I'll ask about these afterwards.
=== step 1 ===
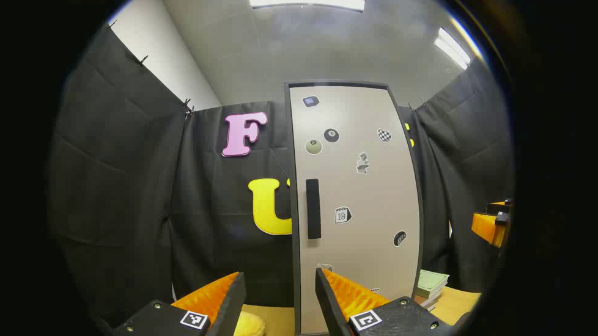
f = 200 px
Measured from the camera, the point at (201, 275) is 76.1 cm away.
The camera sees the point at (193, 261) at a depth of 77.8 cm.
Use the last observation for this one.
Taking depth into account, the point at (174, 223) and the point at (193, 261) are 25.2 cm apart.
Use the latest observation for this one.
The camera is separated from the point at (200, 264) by 77.8 cm.
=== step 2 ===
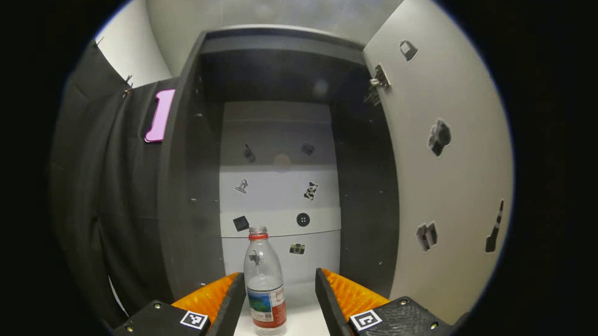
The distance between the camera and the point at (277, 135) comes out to 56.9 cm.
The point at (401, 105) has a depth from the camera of 28.9 cm.
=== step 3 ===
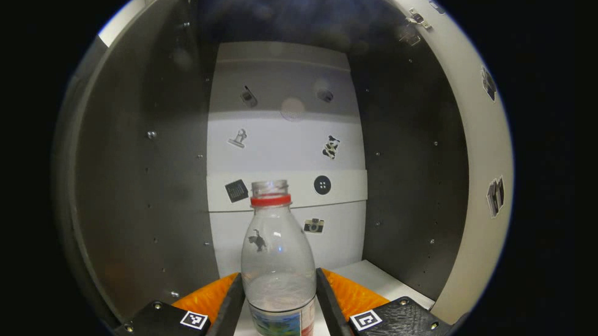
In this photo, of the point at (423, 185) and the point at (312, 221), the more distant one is the point at (312, 221).
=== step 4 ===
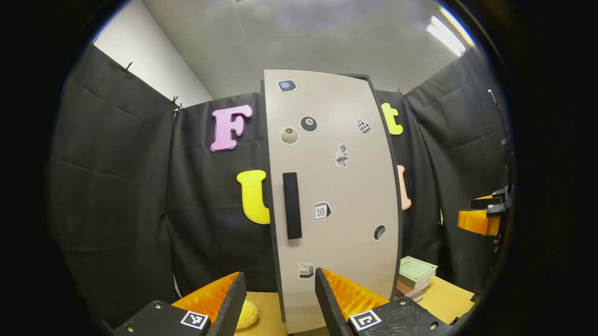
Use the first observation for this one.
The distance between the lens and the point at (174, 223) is 82.4 cm.
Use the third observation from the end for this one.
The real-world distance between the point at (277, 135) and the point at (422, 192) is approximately 42.9 cm.
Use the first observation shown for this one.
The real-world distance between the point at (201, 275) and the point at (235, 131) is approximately 88.7 cm.
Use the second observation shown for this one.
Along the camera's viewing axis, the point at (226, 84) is 43.1 cm out.
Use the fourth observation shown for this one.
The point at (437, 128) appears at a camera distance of 111.5 cm.
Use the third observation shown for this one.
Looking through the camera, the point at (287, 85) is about 40.8 cm away.
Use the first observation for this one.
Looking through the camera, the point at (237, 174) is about 92.1 cm away.
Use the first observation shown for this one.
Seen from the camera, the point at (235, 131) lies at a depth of 97.9 cm.
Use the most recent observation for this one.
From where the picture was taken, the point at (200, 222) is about 97.8 cm away.
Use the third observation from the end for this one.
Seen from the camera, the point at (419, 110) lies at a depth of 24.9 cm.
